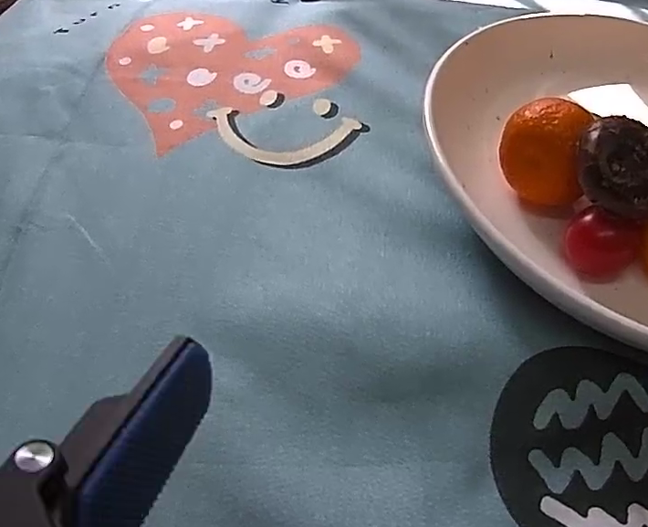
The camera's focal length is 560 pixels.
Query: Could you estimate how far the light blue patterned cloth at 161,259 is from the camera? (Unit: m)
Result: 0.224 m
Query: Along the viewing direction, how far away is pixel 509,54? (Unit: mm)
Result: 289 mm
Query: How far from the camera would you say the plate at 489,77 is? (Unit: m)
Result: 0.280 m
